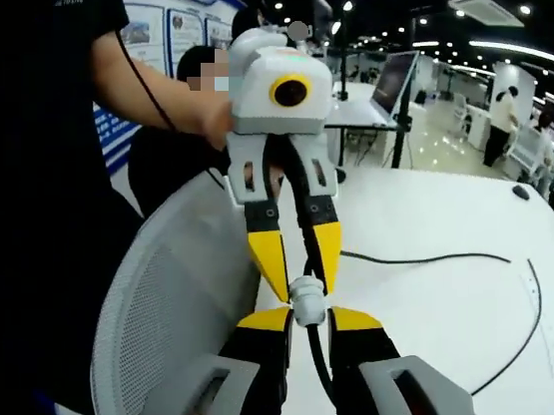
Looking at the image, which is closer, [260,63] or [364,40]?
[260,63]

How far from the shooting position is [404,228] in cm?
39.6

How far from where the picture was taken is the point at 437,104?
3.67 m

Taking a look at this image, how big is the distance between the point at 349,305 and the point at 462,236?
0.33 meters

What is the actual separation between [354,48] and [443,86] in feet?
8.43

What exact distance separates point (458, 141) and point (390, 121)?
13.752 feet

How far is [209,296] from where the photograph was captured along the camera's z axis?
0.30 metres

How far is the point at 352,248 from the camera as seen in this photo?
37.8 cm

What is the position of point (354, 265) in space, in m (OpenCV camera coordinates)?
(0.136, 0.105, 0.346)

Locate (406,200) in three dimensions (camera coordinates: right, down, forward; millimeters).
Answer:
(333, -19, 471)

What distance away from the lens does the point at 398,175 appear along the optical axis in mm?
568

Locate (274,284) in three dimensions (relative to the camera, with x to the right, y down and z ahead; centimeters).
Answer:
(-0.3, 4.8, 12.6)

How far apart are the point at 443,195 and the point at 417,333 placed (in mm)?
436

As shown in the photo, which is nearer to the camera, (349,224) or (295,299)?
(295,299)

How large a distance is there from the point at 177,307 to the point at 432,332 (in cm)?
38.1

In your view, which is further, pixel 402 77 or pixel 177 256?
pixel 402 77

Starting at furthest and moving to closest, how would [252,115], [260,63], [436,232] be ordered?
[436,232], [252,115], [260,63]

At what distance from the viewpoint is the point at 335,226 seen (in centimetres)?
14.3

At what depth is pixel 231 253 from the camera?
14.50 inches

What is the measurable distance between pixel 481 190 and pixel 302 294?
770mm

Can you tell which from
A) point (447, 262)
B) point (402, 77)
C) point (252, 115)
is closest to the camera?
point (252, 115)

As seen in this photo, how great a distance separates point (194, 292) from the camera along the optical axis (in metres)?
0.29

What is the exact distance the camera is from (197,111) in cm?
22.2
